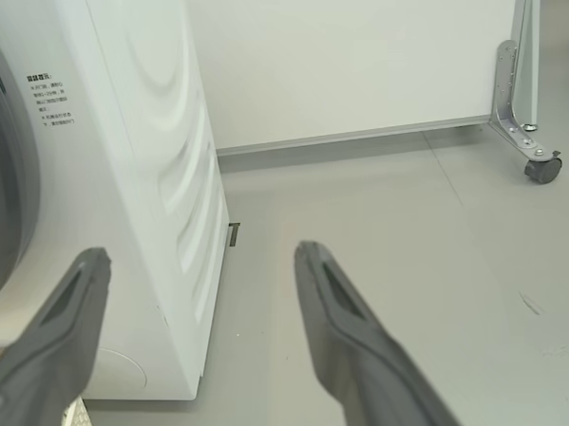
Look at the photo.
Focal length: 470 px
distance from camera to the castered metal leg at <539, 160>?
I'd estimate 96.3 cm.

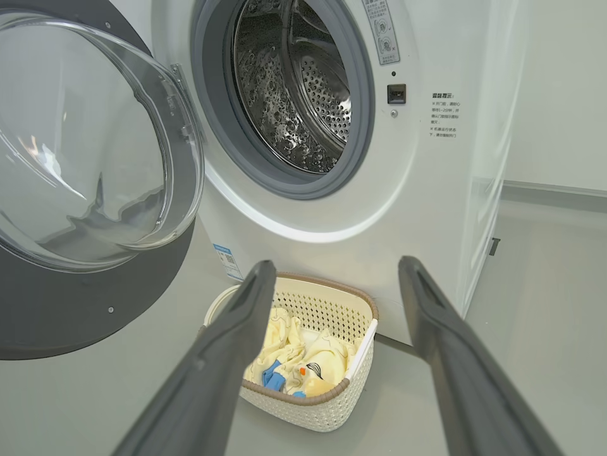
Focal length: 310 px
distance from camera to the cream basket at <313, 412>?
I'd estimate 42.2 cm.

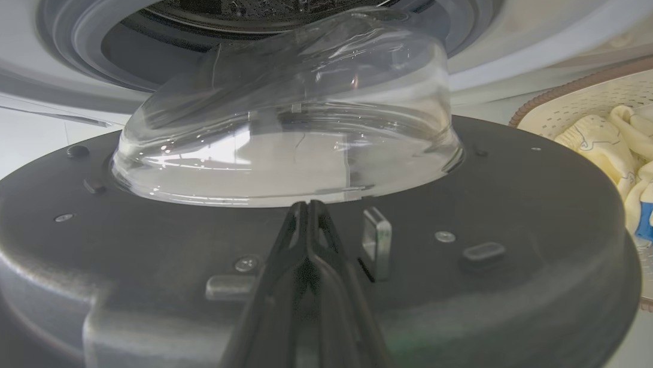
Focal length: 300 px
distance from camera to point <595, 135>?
I'd estimate 39.9 cm.

